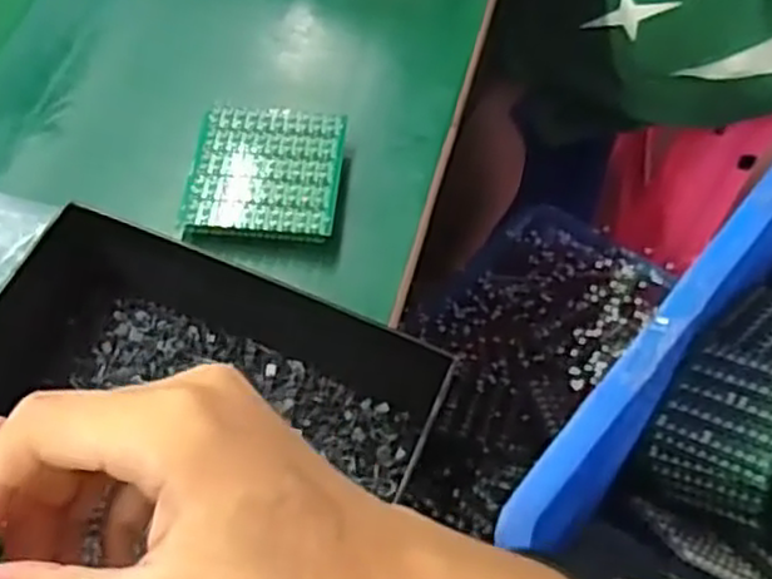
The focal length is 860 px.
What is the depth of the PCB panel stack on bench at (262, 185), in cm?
48.4
